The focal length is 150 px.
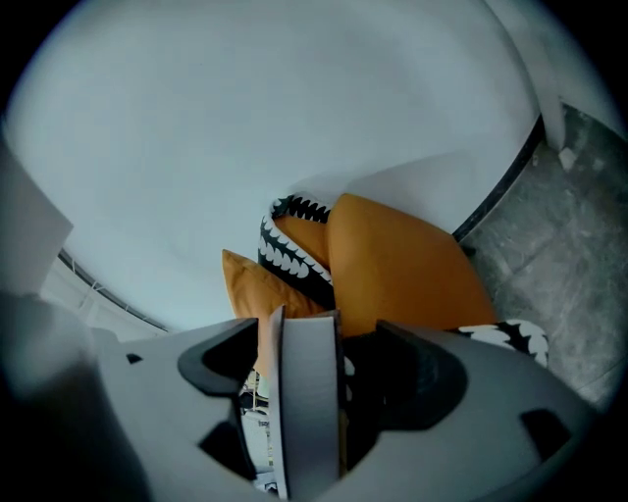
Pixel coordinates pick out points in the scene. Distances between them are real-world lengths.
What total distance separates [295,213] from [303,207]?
0.72 inches

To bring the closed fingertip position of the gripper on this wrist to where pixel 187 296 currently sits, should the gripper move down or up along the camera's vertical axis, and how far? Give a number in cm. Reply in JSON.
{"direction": "down", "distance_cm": 21.3}

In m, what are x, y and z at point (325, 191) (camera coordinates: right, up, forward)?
(0.015, 0.098, 0.256)

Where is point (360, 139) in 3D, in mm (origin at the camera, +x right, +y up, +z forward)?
(66, 160, 190)

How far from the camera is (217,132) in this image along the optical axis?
16.2cm

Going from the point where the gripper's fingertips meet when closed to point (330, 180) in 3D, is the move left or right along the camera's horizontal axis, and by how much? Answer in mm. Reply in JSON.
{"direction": "right", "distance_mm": 30}

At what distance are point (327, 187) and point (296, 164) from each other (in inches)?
2.61

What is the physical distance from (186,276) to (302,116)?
63.2cm

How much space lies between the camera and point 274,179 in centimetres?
23.4

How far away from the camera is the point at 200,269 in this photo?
422 mm

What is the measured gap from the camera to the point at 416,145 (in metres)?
0.190

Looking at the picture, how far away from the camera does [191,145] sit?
0.166 m

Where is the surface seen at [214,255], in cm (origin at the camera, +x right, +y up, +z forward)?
(-28.9, -2.5, 37.2)

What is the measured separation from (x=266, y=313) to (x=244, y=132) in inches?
10.20

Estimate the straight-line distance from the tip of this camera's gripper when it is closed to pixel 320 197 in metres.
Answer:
0.213

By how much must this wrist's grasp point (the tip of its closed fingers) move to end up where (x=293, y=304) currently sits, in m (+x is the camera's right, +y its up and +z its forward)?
(-0.025, -0.028, 0.092)

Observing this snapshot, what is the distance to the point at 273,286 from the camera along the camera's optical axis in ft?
0.675

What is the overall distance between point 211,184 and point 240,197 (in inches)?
2.34

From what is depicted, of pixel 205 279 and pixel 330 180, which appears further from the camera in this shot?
pixel 205 279

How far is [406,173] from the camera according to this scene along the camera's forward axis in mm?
228

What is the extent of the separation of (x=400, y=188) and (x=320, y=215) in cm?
16.4

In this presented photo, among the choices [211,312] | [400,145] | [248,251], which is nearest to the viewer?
[400,145]

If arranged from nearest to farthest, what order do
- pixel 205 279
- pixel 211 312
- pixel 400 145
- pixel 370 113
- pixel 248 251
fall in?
pixel 370 113 < pixel 400 145 < pixel 248 251 < pixel 205 279 < pixel 211 312

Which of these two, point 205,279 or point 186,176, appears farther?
point 205,279

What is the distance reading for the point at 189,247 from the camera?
34.2 centimetres

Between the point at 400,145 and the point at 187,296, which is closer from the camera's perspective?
the point at 400,145

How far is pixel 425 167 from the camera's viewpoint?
217mm
